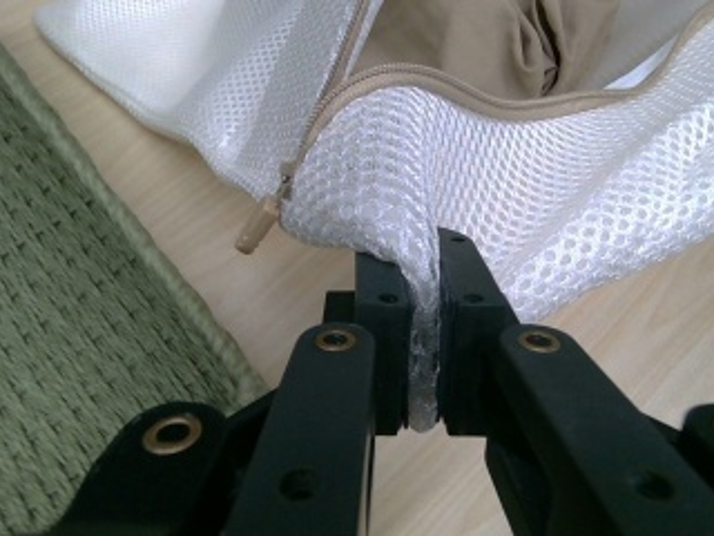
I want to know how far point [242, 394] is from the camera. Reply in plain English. Point [242, 394] sits 24.0 cm from the camera.
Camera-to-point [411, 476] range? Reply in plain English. Relative to the camera, point [411, 476] sits at a depth of 22.9 cm.
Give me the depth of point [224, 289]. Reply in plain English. Looking through the camera, point [224, 289] is about 27.1 cm away.
